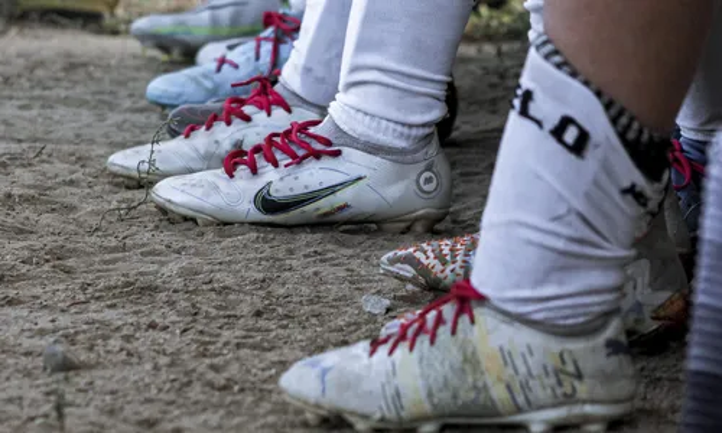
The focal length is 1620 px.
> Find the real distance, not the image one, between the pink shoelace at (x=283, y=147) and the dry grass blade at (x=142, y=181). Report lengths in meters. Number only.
0.23
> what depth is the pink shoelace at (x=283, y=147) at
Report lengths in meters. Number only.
1.55
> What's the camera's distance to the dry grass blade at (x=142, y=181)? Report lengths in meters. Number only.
1.72
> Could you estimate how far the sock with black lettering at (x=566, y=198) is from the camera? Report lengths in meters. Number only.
1.12
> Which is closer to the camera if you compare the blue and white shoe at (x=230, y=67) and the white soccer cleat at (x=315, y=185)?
white soccer cleat
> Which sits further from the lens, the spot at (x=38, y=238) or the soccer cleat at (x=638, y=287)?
spot at (x=38, y=238)
